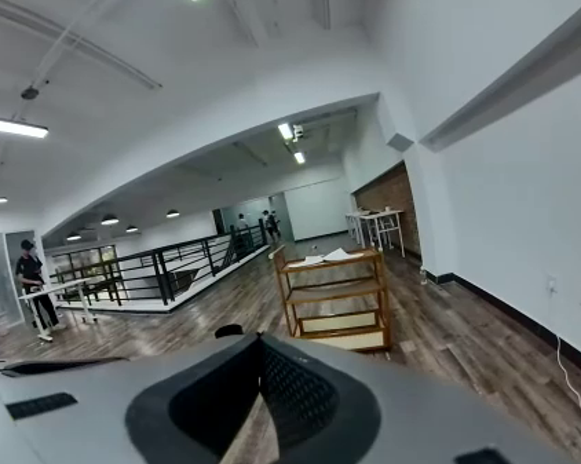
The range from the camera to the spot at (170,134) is 240 cm.
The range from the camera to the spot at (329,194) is 547 cm.
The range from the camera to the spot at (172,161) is 247 cm.
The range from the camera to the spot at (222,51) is 213 cm.
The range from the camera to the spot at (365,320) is 154 cm.
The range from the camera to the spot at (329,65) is 201 cm.
